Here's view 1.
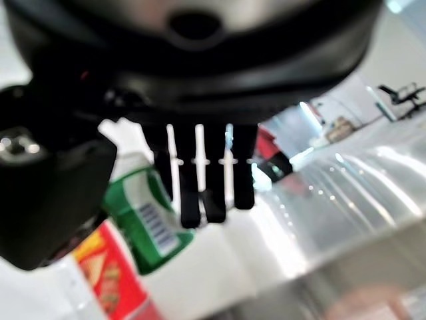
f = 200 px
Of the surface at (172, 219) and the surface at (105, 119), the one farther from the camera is the surface at (172, 219).
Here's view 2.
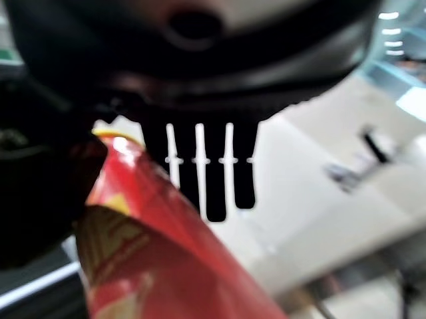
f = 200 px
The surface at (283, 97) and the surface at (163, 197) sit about two inches from each other.
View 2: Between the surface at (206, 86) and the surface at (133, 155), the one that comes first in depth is the surface at (206, 86).
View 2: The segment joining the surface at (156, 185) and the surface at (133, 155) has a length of one inch.
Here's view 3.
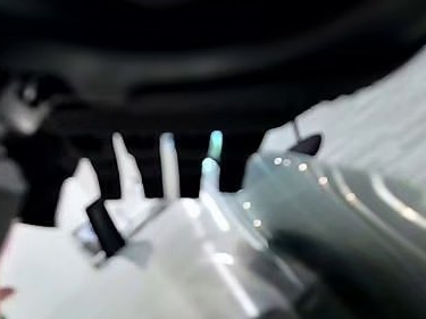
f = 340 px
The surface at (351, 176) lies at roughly eight inches from the camera.
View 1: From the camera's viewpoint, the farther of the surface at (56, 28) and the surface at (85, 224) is the surface at (85, 224).
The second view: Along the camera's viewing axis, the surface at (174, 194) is three inches out.
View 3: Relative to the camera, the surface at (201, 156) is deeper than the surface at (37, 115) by two inches.
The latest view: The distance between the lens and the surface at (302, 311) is five inches.
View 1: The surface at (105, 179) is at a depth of three inches.
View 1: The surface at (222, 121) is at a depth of three inches.
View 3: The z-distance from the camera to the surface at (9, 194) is three inches.
